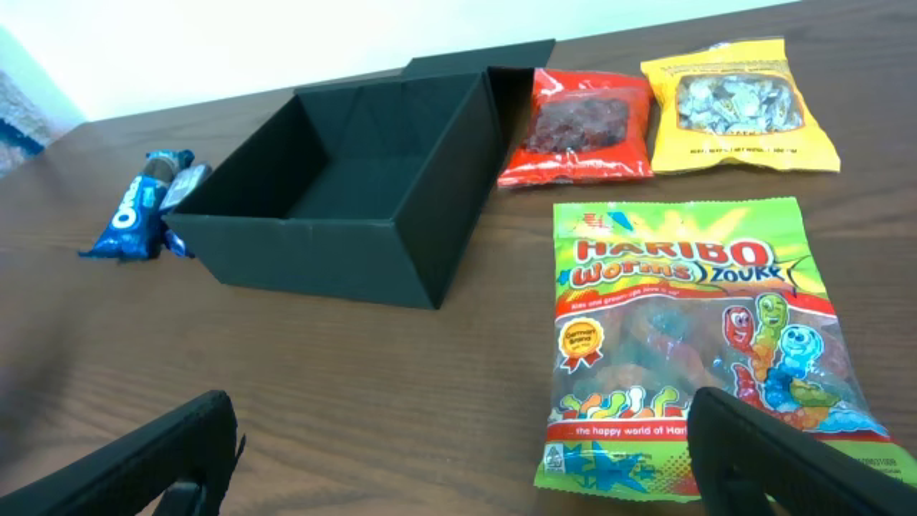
Q: In this wrist-cam shot, is the box at (x=268, y=228) right of the fingers? Yes or no?
A: No.
Q: What is the remaining forward travel for the fingers to reach the yellow packet at (x=737, y=119)?
A: 26.3 centimeters.
Q: How far away from the viewer does the red packet at (x=583, y=145) sit?
A: 34.6 centimeters.
